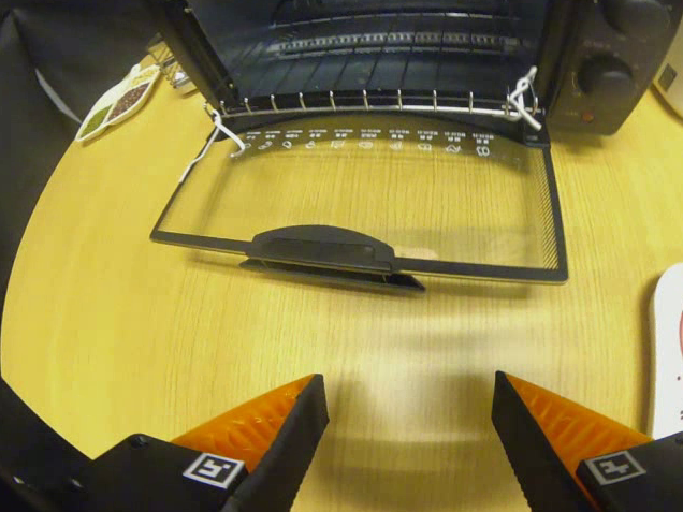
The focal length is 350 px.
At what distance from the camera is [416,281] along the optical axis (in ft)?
0.61

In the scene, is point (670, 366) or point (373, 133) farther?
point (373, 133)

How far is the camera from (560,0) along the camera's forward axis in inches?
4.08

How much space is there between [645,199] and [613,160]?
0.05m

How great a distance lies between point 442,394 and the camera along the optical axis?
161 mm

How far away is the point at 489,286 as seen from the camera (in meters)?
0.18

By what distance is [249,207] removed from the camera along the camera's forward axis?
25.6 cm

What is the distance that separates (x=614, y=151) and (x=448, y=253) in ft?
0.57

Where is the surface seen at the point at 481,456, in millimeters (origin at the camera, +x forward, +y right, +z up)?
(138, 64, -121)

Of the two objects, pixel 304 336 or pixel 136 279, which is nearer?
pixel 304 336

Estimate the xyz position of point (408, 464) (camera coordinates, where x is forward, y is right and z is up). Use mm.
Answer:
(148, 27, -126)

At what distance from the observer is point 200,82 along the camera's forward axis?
241 mm

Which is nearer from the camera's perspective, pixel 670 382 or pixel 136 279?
pixel 670 382

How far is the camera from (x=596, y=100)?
15.5cm

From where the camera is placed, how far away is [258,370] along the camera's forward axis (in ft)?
0.64

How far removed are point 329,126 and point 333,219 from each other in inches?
3.89

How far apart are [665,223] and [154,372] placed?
0.39 meters
